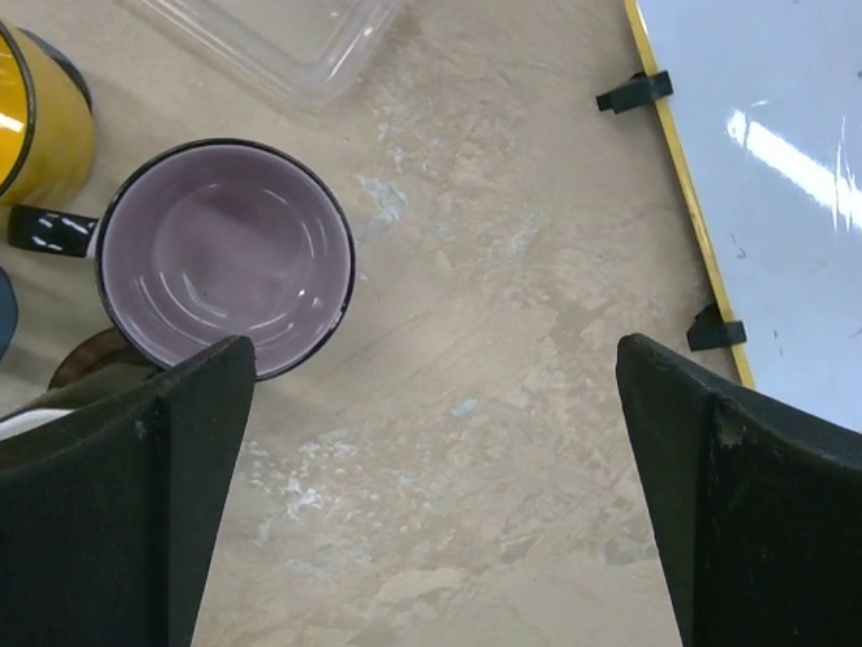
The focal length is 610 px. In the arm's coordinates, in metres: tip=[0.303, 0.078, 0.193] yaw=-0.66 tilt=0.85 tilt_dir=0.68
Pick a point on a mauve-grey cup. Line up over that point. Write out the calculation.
Mauve-grey cup: at (226, 240)
Going straight down, the gripper lands at: (350, 287)
Error right in the picture ≈ -0.060 m
Error up in the picture ≈ 0.025 m
Picture right, in the arm's axes = (cos(yaw), sin(yaw)) = (cos(-0.66), sin(-0.66)) = (0.790, -0.613)
Picture up, in the arm's axes = (-sin(yaw), cos(yaw)) = (0.613, 0.790)
Move = error right × picture right + error up × picture up = -0.060 × (0.790, -0.613) + 0.025 × (0.613, 0.790) = (-0.032, 0.057) m
New position = tip + move = (0.303, 0.078) + (-0.032, 0.057) = (0.271, 0.135) m
Length of the move = √((-0.032)² + 0.057²) = 0.065 m
Lined up before the move (within 0.02 m)? 0.065 ≥ 0.02, so no
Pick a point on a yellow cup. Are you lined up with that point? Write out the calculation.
Yellow cup: at (11, 117)
Going straight down, the gripper lands at: (350, 287)
Error right in the picture ≈ -0.153 m
Error up in the picture ≈ 0.083 m
Picture right, in the arm's axes = (cos(yaw), sin(yaw)) = (cos(-0.66), sin(-0.66)) = (0.790, -0.613)
Picture up, in the arm's axes = (-sin(yaw), cos(yaw)) = (0.613, 0.790)
Move = error right × picture right + error up × picture up = -0.153 × (0.790, -0.613) + 0.083 × (0.613, 0.790) = (-0.070, 0.159) m
New position = tip + move = (0.303, 0.078) + (-0.070, 0.159) = (0.233, 0.237) m
Length of the move = √((-0.070)² + 0.159²) = 0.174 m
Lined up (within 0.02 m)? 0.174 ≥ 0.02, so no
